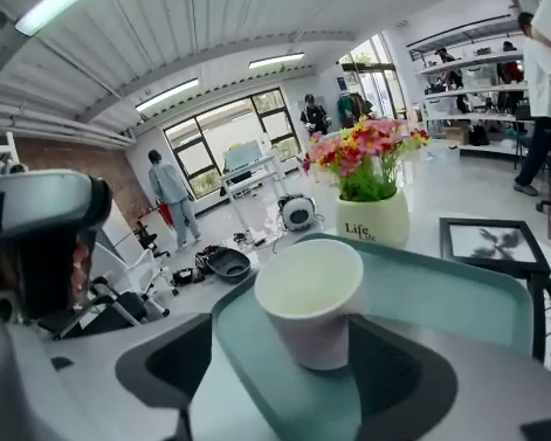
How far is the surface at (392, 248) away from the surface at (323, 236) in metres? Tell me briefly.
Looks like 0.12 m.
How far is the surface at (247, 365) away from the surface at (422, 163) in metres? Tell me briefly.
Looks like 3.25 m.
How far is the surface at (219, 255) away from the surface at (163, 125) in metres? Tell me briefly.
Looks like 4.17 m.
